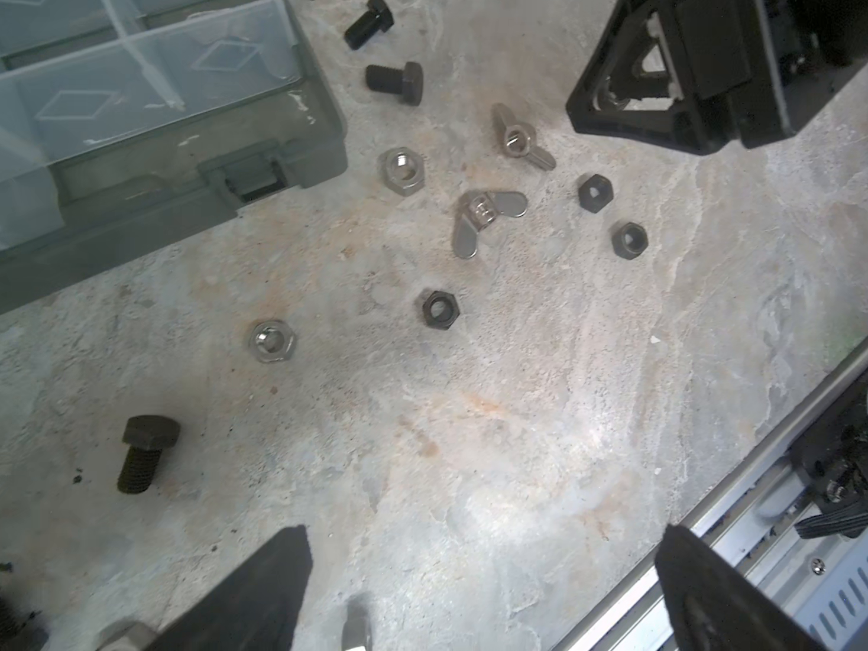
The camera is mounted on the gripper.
Q: Which side of the silver nut near <273, 336> is its far side from the gripper, left or right, as the camera sees it?
(A) right (B) left
A: (B)
Q: Looking from the camera, on which side of the black hex nut near <596, 191> would you fail to find the black screw near <151, 435>, left or right?
(A) left (B) right
A: (B)
Q: In the camera's view, would moving the gripper a little to the right bring it sideways nearer to the black hex nut near <596, 191>?
(A) yes (B) no
A: (A)
Q: For a loop over y counting down from height-1 in top-left-origin pixel coordinates, which is reached first, the silver nut near <273, 336> or the black bolt near <375, 21>?
(A) the black bolt (B) the silver nut
A: (B)
Q: Ignoring the half of the frame that the black screw near <151, 435> is missing from, which half remains to look at, right or left?
(A) right (B) left
A: (B)
